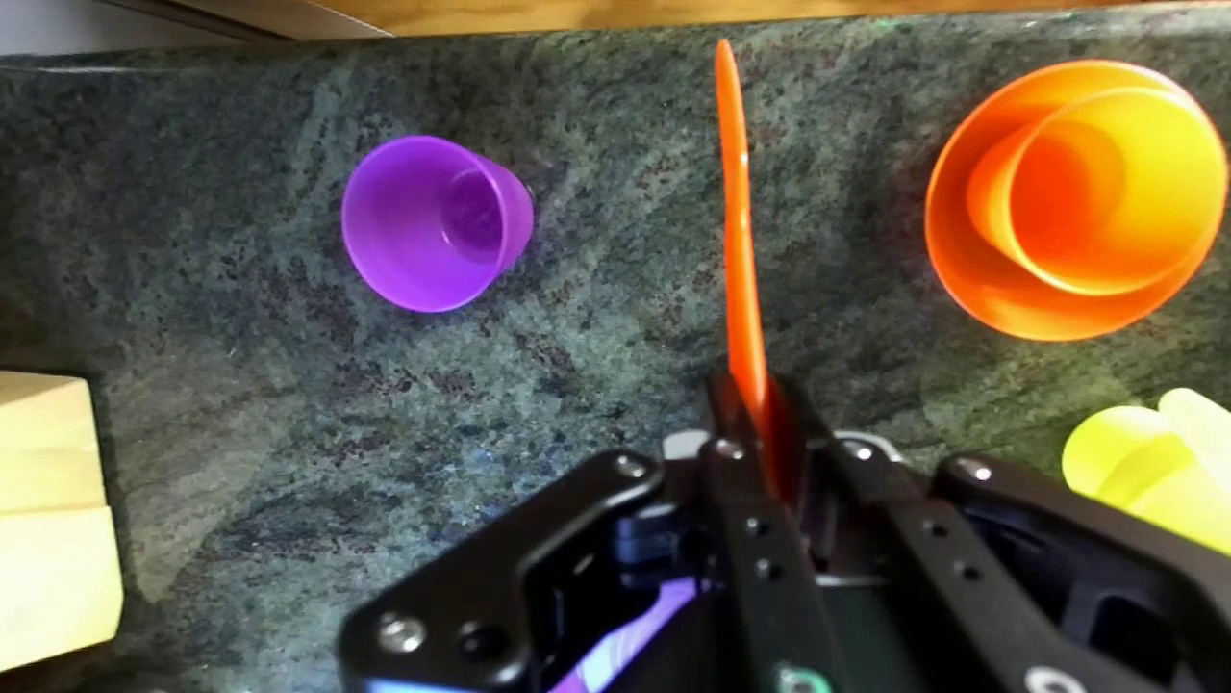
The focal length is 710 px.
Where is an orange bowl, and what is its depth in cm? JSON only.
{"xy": [991, 290], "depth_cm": 35.5}
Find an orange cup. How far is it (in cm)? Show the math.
Location: (1106, 193)
Endpoints: (993, 95), (1158, 307)
Apparent size = √((1158 − 993)² + (307 − 95)²) = 269 px
Actual size ≈ 11.7 cm
Distance from the camera = focal length × actual size ÷ apparent size = 710 × 11.7 ÷ 269 = 30.9 cm
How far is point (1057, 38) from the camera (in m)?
0.334
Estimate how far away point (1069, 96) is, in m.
0.312
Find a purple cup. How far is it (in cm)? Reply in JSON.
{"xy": [414, 221], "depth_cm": 36.9}
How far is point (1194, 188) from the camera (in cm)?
29.8
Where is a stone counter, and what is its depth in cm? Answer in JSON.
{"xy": [625, 193], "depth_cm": 38.0}
